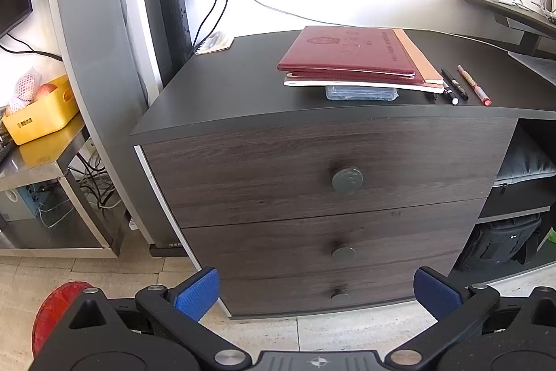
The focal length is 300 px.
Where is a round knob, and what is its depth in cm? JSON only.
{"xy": [347, 180], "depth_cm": 42.8}
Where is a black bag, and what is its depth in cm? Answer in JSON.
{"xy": [493, 244], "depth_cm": 69.8}
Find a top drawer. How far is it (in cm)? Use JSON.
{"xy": [315, 169], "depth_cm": 42.8}
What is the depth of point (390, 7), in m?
0.669
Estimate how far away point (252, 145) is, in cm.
38.8
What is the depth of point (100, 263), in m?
0.889
